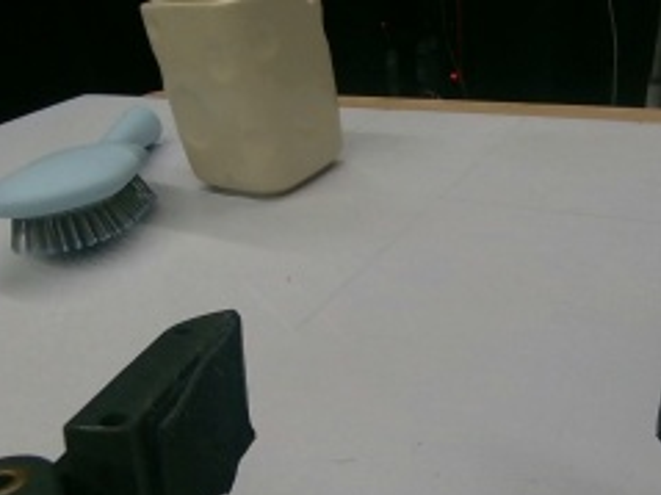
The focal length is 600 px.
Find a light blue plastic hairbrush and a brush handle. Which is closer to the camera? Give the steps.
Light blue plastic hairbrush: pixel (76, 200), depth ≈ 29.6 cm
Brush handle: pixel (139, 123), depth ≈ 45.9 cm
Comparison: 29.6 < 45.9
Answer: light blue plastic hairbrush
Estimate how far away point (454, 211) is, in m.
0.320
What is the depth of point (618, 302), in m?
0.238
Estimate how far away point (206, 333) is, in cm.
9.1
